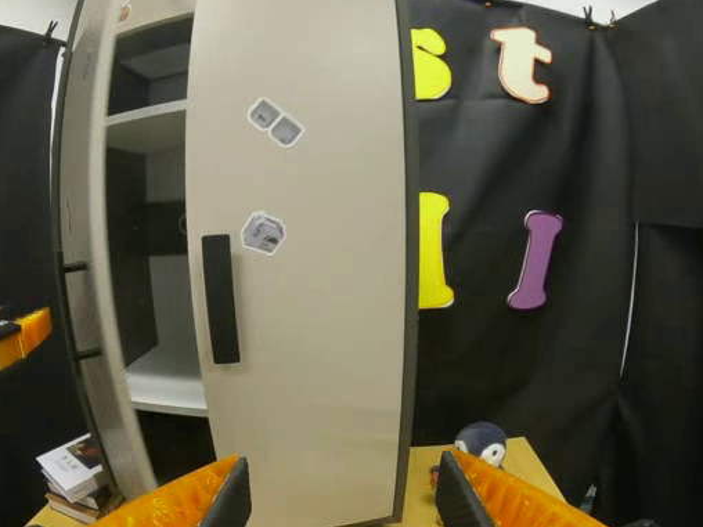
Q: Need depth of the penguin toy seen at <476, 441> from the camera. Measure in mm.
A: 626 mm
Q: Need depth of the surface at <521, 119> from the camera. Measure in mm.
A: 975 mm
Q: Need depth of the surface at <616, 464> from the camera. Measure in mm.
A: 995 mm
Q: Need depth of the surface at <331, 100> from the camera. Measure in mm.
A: 425 mm
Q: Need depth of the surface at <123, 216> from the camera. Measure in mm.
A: 658 mm
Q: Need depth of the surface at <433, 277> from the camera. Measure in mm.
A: 1028 mm
